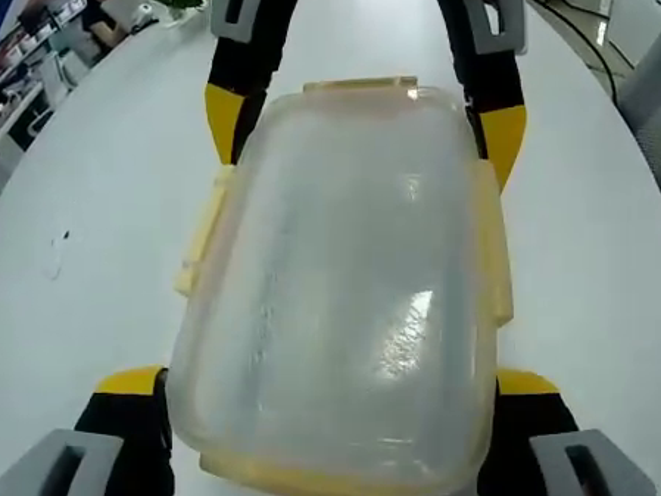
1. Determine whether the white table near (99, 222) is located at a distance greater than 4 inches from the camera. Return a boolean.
true
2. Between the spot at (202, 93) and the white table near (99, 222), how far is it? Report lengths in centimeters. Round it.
20 centimeters
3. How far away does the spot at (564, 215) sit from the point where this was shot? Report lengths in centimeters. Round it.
16 centimeters
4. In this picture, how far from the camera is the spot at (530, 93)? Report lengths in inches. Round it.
9 inches
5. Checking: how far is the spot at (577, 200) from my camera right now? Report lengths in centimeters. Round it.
16 centimeters
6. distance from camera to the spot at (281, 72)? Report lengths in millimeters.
306 millimeters
